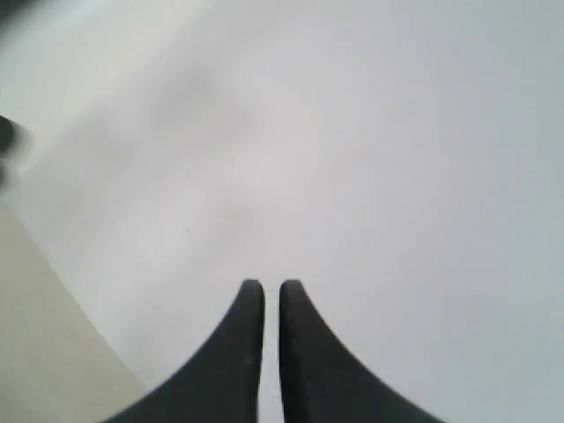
<question>Let me know the depth of the surface at (x=285, y=92). [mm] Just the number.</question>
<answer>997</answer>
<question>How far into the scene is the surface at (x=166, y=259), counting from the camera, in mm? Just the number.</question>
<answer>998</answer>
<question>depth check: the surface at (x=214, y=42) vs the surface at (x=362, y=373), which is farther</question>
<answer>surface at (x=214, y=42)</answer>
<question>distance from camera to the surface at (x=162, y=79), in mm? Just the number.</question>
<answer>1097</answer>
<question>Camera distance of the surface at (x=386, y=30), in mm? Just the number.</question>
<answer>960</answer>
<question>Report the depth value at the surface at (x=135, y=338). [mm] Just the number.</question>
<answer>986</answer>
